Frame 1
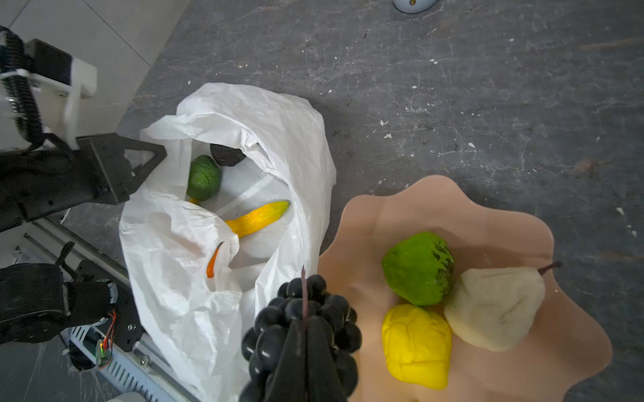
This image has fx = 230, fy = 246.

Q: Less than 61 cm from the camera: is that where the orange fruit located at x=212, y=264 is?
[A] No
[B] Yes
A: [B]
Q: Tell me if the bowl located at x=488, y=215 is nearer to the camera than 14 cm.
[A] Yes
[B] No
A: [B]
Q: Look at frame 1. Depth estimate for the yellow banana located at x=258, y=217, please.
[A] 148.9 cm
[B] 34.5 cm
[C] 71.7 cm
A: [B]
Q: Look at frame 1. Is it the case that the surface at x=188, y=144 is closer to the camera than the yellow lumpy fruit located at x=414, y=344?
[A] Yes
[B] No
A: [B]
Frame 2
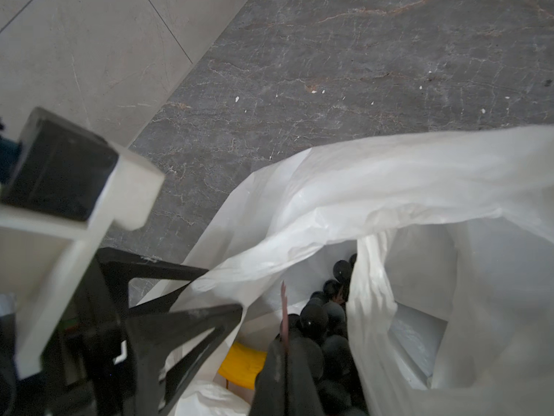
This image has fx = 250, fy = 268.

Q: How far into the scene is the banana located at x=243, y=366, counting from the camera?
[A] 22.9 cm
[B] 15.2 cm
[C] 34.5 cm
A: [A]
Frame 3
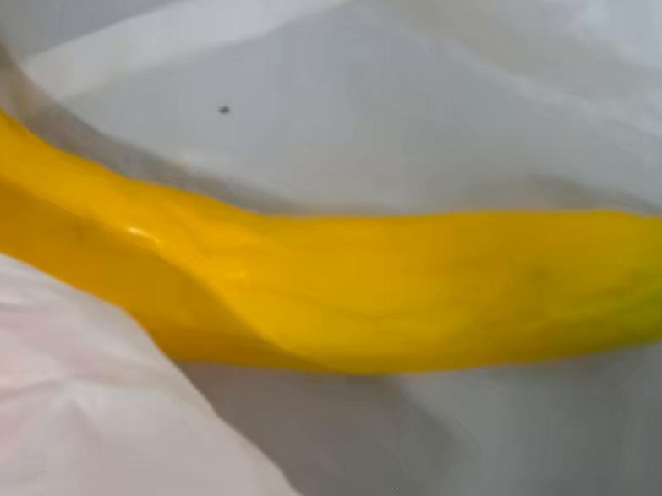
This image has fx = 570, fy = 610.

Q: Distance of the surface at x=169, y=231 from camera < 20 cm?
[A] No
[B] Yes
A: [B]
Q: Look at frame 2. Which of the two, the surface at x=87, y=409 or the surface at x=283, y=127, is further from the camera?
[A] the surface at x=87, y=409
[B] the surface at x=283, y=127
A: [B]
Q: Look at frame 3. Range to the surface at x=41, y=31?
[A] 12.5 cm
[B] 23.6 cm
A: [A]
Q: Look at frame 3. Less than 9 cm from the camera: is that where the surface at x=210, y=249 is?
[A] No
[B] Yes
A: [A]
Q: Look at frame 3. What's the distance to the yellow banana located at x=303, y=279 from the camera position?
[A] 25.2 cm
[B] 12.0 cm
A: [B]
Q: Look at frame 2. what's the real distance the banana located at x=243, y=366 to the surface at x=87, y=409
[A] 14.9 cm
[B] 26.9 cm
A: [A]
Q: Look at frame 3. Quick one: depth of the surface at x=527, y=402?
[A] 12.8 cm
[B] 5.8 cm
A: [A]
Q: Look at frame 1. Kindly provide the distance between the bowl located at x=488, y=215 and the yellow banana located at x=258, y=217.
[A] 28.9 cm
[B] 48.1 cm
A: [A]
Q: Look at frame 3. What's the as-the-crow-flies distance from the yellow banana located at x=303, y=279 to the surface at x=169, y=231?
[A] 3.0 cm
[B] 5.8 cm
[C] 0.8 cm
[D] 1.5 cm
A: [A]
